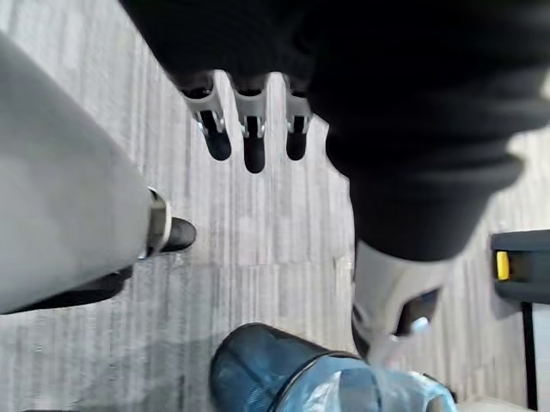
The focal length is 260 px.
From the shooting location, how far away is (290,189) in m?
0.64

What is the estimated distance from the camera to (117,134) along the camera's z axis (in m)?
0.46

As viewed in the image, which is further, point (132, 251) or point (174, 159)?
point (174, 159)

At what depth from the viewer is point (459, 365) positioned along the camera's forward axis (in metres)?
0.93

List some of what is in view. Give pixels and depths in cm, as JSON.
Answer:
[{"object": "dark pedal bin", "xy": [523, 267], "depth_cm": 105.5}, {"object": "small bin", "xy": [259, 372], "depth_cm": 38.1}]

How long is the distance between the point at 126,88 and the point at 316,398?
1.873 feet

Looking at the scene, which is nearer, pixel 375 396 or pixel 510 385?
pixel 375 396

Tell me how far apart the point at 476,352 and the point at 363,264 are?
1289 millimetres

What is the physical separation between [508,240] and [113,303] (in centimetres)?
140.1

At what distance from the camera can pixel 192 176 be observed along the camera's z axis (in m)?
0.52

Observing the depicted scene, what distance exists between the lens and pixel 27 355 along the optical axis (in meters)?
0.37

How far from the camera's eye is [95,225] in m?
0.14

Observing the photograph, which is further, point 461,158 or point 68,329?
point 68,329

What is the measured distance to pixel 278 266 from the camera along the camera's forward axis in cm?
59.3

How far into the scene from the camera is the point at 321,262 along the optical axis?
65.9 centimetres

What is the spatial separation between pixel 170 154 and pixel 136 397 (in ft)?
1.40

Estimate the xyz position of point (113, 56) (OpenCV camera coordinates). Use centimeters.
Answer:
(-31.0, -28.9, 47.5)

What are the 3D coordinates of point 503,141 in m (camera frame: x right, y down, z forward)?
(0.040, -0.013, 0.047)
